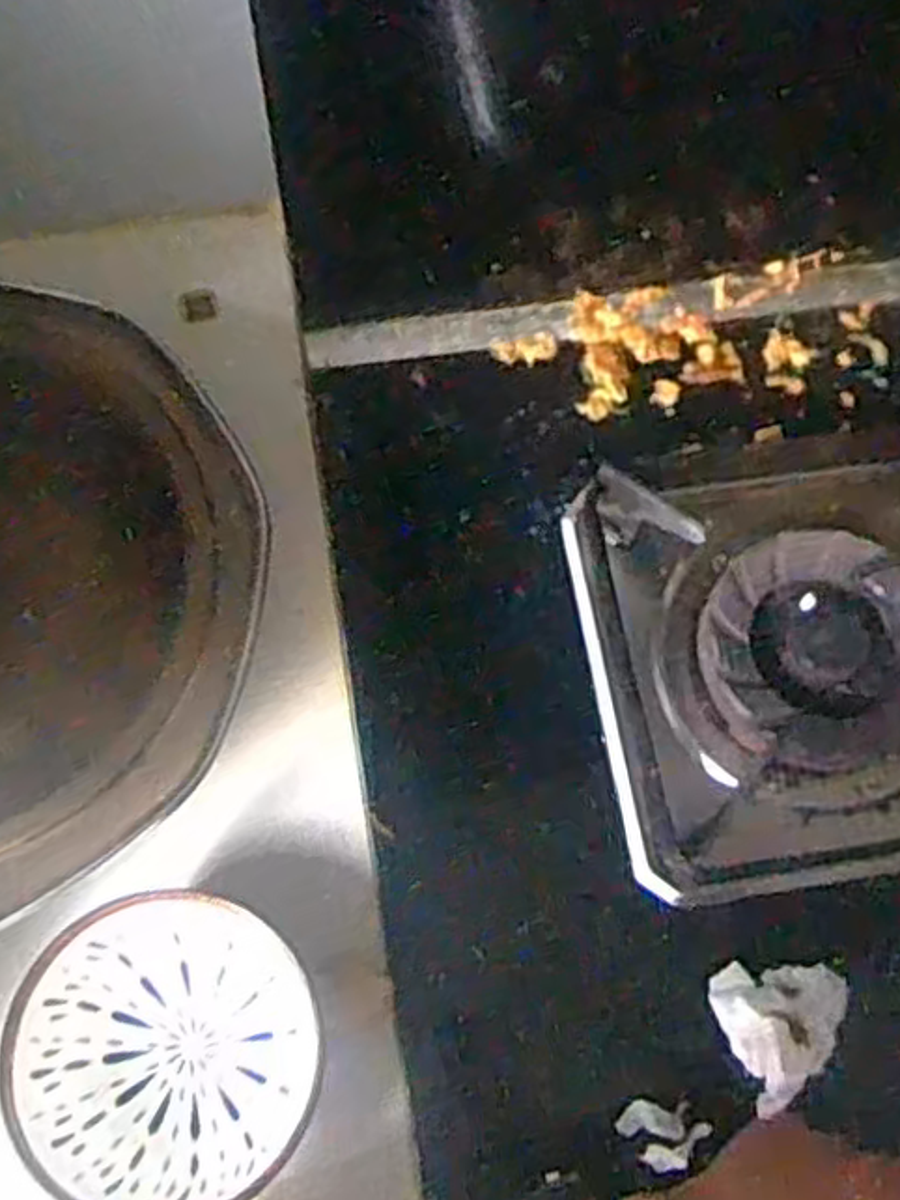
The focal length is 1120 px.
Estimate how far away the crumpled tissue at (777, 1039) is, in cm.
50.0
